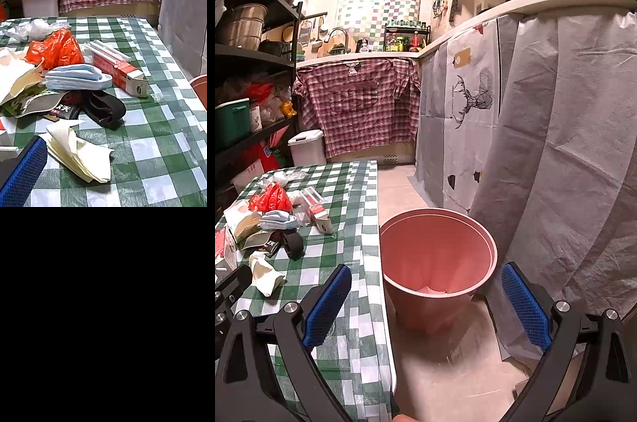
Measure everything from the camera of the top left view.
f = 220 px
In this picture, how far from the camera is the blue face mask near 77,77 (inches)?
11.6 inches

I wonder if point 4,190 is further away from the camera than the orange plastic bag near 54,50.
no

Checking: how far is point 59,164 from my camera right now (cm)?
24.4 centimetres

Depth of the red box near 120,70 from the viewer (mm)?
340 millimetres

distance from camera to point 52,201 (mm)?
206 millimetres

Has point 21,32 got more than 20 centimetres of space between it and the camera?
yes

